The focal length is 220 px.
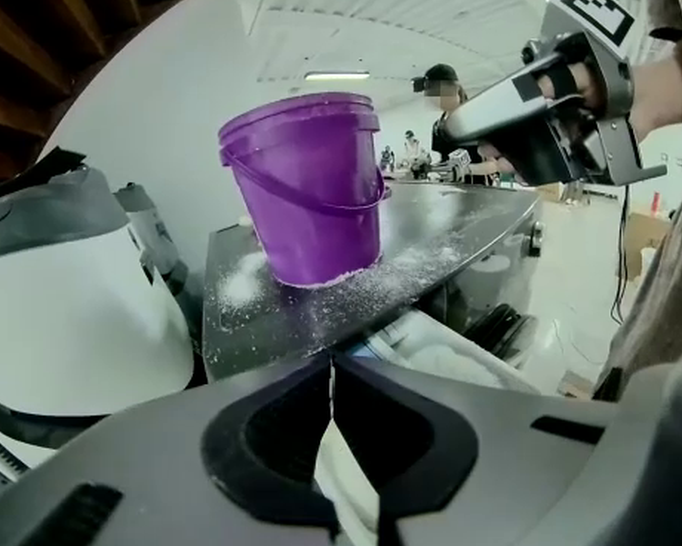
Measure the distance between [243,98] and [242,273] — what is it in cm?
147.0

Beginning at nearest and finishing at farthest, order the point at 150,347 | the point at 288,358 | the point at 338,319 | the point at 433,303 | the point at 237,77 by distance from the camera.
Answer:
1. the point at 288,358
2. the point at 338,319
3. the point at 433,303
4. the point at 150,347
5. the point at 237,77

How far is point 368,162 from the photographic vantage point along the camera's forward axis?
0.190m

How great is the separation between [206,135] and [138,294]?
1.258 meters

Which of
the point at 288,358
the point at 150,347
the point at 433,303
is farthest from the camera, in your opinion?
the point at 150,347

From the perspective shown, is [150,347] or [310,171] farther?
[150,347]

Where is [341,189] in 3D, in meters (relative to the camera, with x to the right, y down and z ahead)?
(0.001, -0.070, 0.180)

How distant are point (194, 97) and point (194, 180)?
0.519 metres

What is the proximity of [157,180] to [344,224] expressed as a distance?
1413 millimetres

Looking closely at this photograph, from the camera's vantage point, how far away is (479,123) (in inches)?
5.00

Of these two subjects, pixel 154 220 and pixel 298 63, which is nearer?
pixel 154 220

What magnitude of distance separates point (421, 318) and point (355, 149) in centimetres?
16.8

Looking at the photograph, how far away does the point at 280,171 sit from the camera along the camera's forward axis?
16.0 centimetres

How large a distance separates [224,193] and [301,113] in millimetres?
1379

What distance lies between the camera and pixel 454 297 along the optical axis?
0.214 metres

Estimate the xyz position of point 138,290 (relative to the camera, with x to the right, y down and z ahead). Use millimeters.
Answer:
(-330, 37, 290)

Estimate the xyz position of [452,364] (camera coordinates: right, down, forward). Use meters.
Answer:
(0.094, 0.078, 0.176)

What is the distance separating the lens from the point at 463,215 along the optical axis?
321mm

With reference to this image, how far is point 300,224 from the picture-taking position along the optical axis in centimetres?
18.6

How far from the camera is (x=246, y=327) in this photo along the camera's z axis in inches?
7.10

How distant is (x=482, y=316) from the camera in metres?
0.266

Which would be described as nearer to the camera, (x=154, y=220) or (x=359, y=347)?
(x=359, y=347)

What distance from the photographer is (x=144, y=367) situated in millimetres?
253
